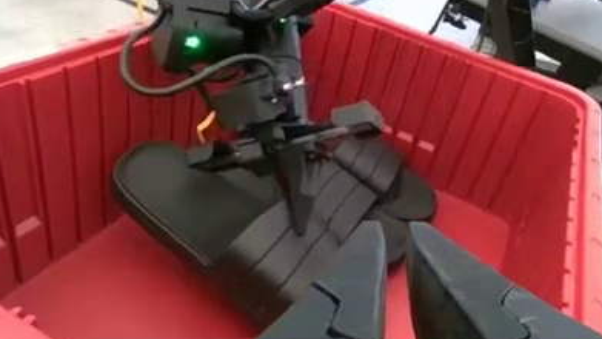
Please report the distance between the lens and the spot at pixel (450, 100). about 59.8cm
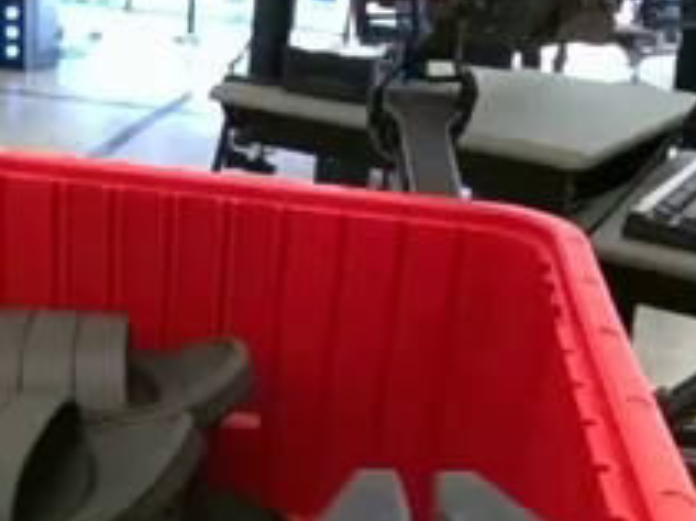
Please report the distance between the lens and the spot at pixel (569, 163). about 106.6cm
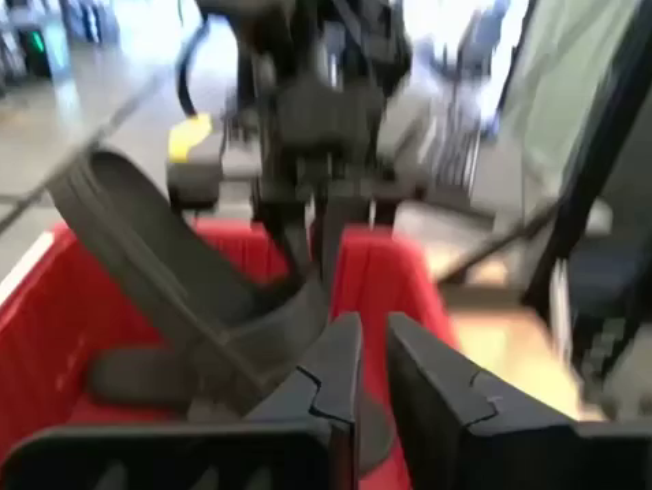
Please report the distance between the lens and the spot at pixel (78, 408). about 51.3cm
